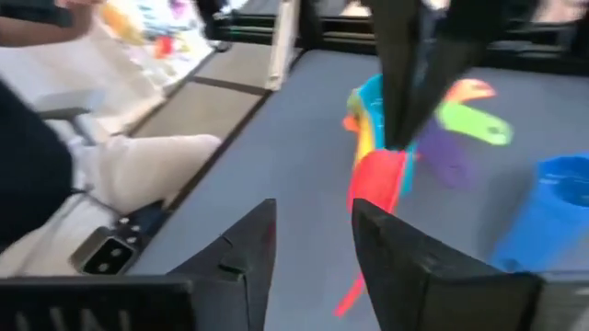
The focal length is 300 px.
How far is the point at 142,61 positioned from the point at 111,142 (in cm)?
155.9

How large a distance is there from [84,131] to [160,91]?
1606 millimetres

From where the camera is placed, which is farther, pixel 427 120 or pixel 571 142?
pixel 571 142

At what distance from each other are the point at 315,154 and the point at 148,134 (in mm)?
2016

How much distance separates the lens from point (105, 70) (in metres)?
2.062

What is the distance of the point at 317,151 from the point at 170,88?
93.81 inches

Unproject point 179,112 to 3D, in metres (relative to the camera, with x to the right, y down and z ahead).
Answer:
(-0.811, -0.365, 2.143)

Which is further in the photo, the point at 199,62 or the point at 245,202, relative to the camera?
the point at 199,62

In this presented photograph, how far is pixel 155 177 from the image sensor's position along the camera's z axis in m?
0.921

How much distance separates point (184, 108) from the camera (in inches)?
84.93

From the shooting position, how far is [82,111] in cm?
88.5

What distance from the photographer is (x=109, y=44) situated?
2.019 m

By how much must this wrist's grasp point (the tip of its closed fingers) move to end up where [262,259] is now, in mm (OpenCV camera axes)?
(-18, 6, -31)

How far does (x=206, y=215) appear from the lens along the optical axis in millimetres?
355

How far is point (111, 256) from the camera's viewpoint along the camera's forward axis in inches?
12.60

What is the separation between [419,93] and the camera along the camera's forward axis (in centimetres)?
13.5

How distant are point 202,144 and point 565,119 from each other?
35.84 inches

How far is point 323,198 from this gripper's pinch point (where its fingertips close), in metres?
0.217

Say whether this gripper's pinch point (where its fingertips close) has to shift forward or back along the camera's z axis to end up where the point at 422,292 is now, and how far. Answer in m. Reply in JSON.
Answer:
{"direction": "back", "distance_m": 0.048}

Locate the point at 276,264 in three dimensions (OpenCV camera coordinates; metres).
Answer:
(-0.016, 0.098, 0.294)

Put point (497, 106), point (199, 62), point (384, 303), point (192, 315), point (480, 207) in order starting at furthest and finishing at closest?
1. point (199, 62)
2. point (497, 106)
3. point (480, 207)
4. point (384, 303)
5. point (192, 315)

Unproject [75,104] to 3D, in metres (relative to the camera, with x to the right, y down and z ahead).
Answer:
(-0.653, -0.178, 0.893)

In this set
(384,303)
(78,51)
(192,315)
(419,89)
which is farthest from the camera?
(78,51)

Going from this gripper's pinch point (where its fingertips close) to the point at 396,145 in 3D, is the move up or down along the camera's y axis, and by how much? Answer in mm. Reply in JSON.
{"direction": "up", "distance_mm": 27}

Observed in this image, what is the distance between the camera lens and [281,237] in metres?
0.310

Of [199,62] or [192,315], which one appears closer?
[192,315]

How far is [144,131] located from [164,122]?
160mm
